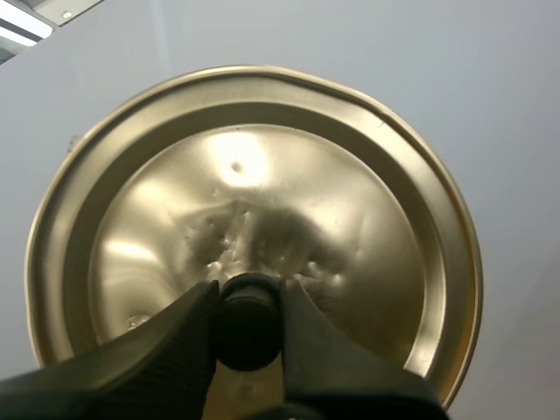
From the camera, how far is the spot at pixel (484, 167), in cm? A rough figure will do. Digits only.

37

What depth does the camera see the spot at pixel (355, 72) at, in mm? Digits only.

327

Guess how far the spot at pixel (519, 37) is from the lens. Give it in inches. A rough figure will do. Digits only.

14

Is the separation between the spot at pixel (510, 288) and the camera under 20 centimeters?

No.

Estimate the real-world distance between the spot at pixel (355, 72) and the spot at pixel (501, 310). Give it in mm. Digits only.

345

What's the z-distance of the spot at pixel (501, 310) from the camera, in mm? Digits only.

424

